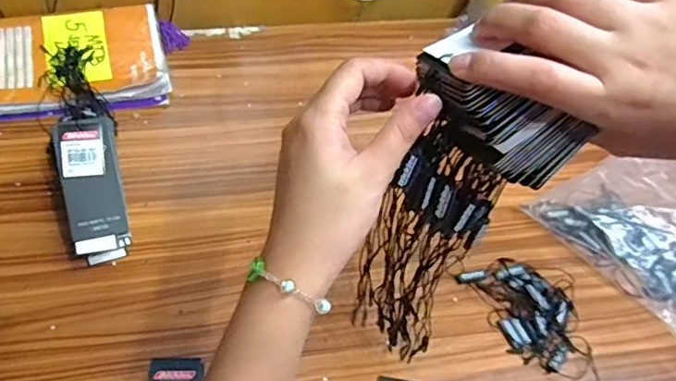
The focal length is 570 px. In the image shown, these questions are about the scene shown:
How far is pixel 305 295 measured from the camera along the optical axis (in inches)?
11.26

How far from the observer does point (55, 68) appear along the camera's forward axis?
0.61 m

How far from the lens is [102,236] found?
46.9 centimetres

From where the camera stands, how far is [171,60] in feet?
2.22

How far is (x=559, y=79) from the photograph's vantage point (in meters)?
0.28

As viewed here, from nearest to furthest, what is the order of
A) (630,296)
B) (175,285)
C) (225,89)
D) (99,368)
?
(99,368), (175,285), (630,296), (225,89)

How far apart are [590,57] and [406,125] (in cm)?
8.5

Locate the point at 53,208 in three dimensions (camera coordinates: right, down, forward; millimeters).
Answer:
(-277, 17, 512)

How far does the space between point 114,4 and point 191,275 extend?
0.38 metres

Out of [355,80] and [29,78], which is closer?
[355,80]

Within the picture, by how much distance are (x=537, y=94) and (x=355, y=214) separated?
0.10 m

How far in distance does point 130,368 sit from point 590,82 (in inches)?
14.60

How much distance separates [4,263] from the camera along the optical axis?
463mm

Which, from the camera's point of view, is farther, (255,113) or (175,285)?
(255,113)

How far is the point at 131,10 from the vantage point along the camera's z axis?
0.68 metres

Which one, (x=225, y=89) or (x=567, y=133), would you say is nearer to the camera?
(x=567, y=133)

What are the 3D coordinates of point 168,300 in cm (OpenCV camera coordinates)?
(-15.1, 9.7, 48.3)

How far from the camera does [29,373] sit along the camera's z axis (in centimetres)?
41.5

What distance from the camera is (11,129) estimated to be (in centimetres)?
56.0

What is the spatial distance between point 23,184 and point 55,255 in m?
0.10

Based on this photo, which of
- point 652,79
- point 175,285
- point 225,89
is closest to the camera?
point 652,79

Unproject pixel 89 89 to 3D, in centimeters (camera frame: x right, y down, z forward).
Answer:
(-27.8, -11.4, 59.7)

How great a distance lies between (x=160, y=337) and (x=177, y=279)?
5.7cm
